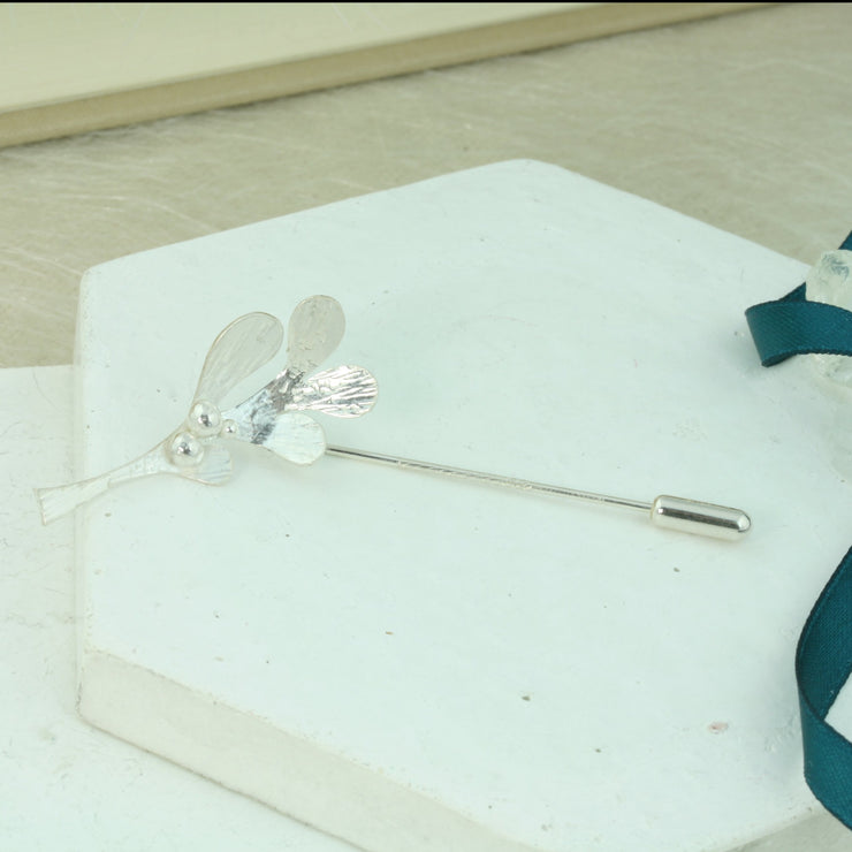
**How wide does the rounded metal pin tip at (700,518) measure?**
~0.003 meters

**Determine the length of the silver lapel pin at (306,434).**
~0.078 meters

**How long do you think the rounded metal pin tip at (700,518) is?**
~0.011 meters

